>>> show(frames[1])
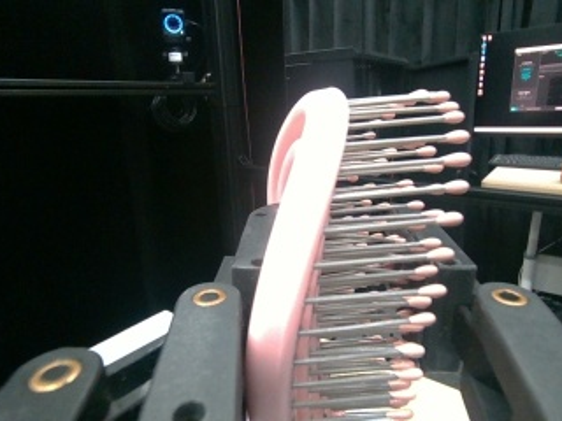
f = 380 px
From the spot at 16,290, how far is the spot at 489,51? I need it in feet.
5.4

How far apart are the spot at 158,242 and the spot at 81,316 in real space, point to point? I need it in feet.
1.1

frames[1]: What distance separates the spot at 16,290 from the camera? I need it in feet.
3.4

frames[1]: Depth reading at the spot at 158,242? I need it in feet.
4.5

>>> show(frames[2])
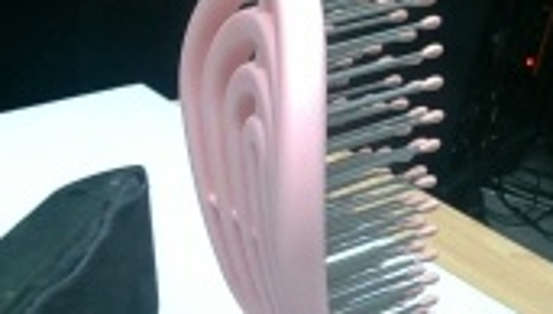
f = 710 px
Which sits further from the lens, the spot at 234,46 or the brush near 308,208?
spot at 234,46

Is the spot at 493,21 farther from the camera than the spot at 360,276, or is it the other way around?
spot at 493,21

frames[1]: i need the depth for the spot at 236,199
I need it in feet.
4.7

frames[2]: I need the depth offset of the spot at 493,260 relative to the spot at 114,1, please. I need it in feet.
-2.9

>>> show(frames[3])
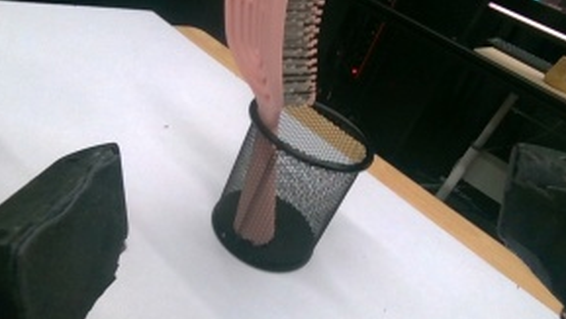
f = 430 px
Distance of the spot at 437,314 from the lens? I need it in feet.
1.1

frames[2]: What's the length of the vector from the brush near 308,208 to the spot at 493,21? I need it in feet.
5.9

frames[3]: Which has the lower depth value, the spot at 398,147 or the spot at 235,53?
spot at 235,53

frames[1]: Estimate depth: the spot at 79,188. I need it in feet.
3.7

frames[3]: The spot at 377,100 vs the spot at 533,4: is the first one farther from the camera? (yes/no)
Yes.

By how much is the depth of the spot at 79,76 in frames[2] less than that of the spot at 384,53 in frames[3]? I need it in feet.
2.1

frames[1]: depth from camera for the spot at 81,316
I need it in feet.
3.9

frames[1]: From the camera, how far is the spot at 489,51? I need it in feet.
4.3

